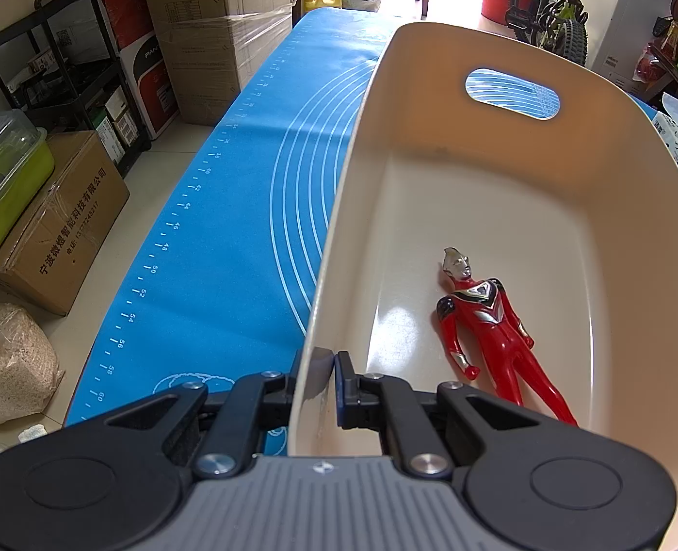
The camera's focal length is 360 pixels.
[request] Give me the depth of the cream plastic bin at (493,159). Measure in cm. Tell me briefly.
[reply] Along the camera's viewing axis, the cream plastic bin at (493,159) is 27.9cm out.
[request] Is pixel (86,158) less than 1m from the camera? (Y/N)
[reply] Y
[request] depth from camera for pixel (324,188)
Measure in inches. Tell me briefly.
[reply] Pixel (324,188) appears at a camera distance of 10.6in.
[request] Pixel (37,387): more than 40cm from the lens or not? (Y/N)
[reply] Y
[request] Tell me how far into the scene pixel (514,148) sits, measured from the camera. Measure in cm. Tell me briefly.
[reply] Relative to the camera, pixel (514,148) sits at a depth of 26.6cm.
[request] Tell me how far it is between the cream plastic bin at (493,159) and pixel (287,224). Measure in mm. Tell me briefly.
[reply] The straight-line distance between the cream plastic bin at (493,159) and pixel (287,224) is 183mm.
